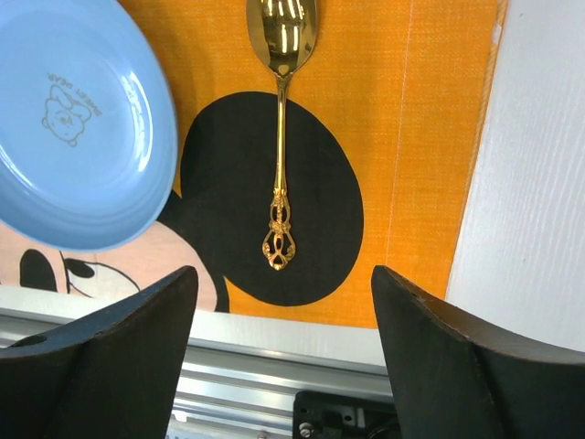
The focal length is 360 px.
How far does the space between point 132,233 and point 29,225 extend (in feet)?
0.314

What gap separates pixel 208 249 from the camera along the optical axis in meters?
0.287

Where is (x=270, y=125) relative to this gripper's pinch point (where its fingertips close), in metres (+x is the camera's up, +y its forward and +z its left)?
(0.086, 0.093, 0.011)

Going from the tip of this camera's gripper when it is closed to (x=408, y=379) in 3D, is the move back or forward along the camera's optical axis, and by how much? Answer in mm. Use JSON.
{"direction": "back", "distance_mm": 43}

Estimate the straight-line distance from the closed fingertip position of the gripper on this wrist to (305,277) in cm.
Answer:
13.4

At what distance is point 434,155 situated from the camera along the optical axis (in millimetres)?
231

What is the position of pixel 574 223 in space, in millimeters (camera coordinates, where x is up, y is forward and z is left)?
(-1, 233, -186)

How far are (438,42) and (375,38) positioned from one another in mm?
37

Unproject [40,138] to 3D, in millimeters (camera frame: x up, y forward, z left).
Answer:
(65, 273, 194)

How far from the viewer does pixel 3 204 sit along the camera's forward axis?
282 millimetres

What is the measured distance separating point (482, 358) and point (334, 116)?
0.192 m

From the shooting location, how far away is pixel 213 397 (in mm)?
351

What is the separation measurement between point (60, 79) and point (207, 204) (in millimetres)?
135

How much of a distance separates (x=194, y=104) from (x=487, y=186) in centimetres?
20.5

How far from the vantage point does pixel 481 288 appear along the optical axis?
261 mm

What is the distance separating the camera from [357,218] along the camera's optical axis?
25.5 cm

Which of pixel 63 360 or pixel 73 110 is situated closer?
pixel 63 360

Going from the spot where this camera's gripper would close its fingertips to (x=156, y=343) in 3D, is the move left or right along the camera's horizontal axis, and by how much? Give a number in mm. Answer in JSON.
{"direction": "left", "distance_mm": 35}

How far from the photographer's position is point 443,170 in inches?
9.19

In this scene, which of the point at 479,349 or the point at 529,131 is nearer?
the point at 479,349

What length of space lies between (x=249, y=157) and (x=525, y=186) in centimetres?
18.4

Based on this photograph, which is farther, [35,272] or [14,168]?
[35,272]

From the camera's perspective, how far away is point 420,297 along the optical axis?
10.6 centimetres

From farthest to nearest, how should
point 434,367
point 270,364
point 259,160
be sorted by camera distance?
1. point 270,364
2. point 259,160
3. point 434,367

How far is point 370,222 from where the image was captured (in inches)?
10.04

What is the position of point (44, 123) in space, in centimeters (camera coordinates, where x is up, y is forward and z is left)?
(7.5, 26.7, 18.7)

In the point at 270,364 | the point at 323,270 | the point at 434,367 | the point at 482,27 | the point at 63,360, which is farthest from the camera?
the point at 270,364
